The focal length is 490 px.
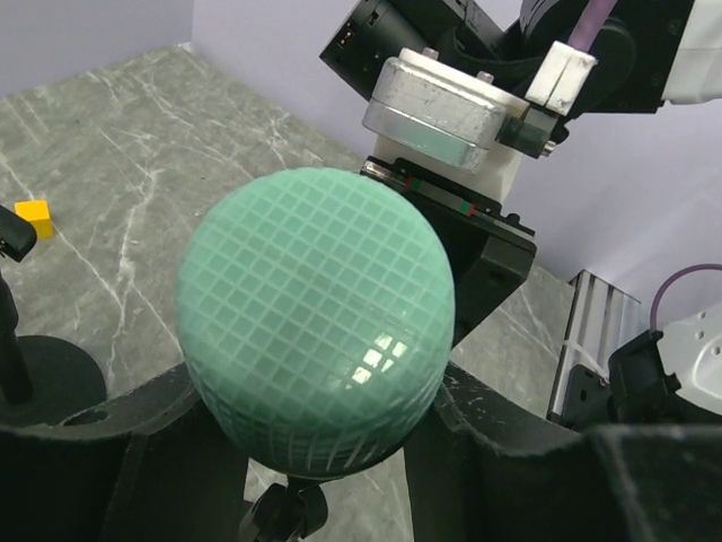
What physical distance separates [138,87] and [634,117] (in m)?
0.630

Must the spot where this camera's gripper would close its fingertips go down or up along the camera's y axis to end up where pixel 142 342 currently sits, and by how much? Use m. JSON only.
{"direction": "down", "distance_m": 0.044}

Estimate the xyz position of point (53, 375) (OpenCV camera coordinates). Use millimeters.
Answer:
(-231, 78, 357)

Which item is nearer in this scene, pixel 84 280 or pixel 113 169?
pixel 84 280

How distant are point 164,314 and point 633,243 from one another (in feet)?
1.951

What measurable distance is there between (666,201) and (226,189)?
54.3cm

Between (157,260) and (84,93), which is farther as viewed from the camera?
(84,93)

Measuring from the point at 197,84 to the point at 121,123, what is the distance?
15.4cm

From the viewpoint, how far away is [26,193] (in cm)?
47.5

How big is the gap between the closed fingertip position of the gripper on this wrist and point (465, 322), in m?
0.091

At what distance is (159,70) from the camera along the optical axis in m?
0.690

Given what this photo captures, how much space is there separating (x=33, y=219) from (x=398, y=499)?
501 millimetres

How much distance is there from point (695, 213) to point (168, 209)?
0.628 metres

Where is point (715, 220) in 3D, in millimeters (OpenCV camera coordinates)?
(434, -61, 599)

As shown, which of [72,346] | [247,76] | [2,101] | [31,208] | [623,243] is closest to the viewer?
[72,346]

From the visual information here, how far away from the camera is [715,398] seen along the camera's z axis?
36.5 centimetres

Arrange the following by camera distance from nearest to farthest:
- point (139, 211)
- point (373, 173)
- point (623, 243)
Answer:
1. point (373, 173)
2. point (139, 211)
3. point (623, 243)

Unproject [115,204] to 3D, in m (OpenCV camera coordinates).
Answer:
(-0.258, -0.069, 0.505)

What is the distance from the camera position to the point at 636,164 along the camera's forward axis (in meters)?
0.602

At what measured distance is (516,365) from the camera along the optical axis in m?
0.548

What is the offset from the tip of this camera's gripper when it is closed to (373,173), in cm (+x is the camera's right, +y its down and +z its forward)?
(1.4, -6.0, 6.0)

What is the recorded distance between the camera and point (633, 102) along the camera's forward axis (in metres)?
0.228

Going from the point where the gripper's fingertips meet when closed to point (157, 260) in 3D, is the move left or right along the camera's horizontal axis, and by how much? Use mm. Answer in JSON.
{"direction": "left", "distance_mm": 193}

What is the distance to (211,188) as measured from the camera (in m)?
0.568

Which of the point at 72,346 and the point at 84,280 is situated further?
the point at 84,280

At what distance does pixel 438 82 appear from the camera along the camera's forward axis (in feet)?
0.500

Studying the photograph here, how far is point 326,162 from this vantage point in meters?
0.679
